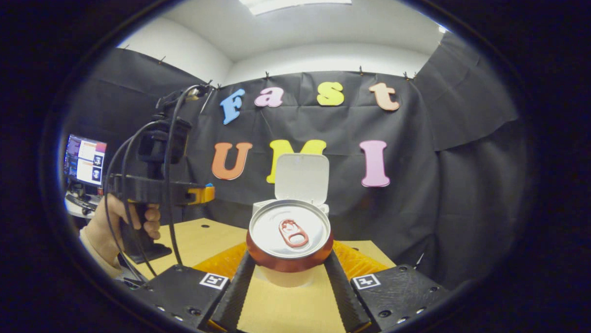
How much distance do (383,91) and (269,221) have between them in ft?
3.89

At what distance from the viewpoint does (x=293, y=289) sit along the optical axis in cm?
31.9

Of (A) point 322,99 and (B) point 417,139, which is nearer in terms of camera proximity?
(B) point 417,139

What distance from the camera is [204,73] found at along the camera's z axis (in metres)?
1.30

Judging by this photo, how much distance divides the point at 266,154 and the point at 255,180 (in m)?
0.20

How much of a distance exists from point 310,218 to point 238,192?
3.079 ft

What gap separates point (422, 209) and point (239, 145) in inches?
49.81

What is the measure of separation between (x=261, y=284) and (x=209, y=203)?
0.84 m

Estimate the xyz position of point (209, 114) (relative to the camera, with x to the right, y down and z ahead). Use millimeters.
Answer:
(-724, -510, 1117)

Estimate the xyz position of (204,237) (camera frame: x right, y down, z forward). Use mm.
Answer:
(-461, 405, 622)

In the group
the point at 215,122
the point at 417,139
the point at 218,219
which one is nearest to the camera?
the point at 417,139

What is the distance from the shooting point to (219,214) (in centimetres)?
95.5

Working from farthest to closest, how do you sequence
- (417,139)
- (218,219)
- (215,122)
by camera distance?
(215,122) > (218,219) > (417,139)

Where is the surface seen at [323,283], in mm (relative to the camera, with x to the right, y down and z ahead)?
(92, 412, 353)

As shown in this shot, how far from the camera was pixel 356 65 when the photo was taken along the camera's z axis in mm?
1046

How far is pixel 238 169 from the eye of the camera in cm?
98.4

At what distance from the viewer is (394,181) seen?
0.76 m

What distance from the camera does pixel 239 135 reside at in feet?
3.44

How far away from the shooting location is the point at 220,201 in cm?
96.2

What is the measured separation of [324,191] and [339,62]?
1.42m

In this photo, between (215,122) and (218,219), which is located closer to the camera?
(218,219)

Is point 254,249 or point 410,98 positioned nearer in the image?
point 254,249

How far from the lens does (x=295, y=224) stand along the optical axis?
0.10 meters
